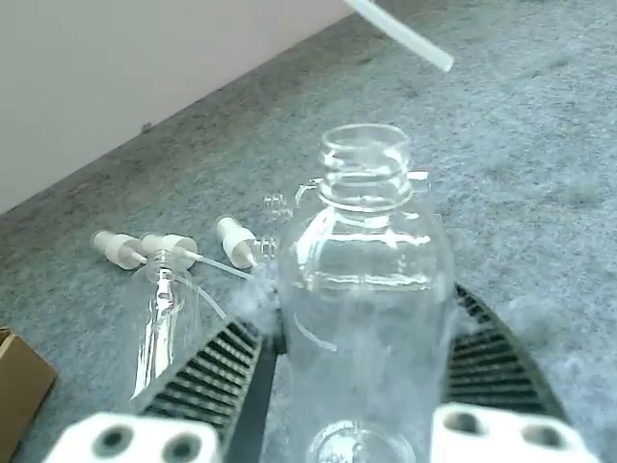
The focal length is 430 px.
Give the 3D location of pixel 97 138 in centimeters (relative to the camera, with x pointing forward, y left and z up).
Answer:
(45.2, 21.8, 9.6)

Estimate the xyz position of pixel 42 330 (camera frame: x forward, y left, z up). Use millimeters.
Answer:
(288, 175, -66)

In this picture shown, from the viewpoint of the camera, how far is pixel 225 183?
36.9cm

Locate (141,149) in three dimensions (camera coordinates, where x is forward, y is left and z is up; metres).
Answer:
(0.448, 0.172, 0.083)

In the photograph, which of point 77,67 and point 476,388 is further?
point 77,67

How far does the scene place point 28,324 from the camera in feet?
0.970

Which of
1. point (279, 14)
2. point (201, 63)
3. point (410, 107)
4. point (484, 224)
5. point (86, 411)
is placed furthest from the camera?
point (279, 14)

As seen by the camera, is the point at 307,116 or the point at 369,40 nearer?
the point at 307,116

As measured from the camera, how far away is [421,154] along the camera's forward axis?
34.0 centimetres

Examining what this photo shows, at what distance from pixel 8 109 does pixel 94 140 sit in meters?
0.080

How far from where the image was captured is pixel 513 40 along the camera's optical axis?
1.473ft

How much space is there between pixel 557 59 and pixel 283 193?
0.285m

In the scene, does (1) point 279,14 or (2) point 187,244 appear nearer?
(2) point 187,244

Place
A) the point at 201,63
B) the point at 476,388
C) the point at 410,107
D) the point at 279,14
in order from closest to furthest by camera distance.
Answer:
the point at 476,388 → the point at 410,107 → the point at 201,63 → the point at 279,14

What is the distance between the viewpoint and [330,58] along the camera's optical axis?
1.700 ft

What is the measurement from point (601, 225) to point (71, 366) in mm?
322

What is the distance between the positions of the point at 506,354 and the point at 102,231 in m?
0.310

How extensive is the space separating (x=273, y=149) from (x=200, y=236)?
0.116m

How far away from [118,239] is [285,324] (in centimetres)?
24.3

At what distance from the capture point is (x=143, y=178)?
0.405 metres

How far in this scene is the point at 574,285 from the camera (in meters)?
0.228

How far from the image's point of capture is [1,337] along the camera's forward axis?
0.770 ft

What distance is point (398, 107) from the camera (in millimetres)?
401
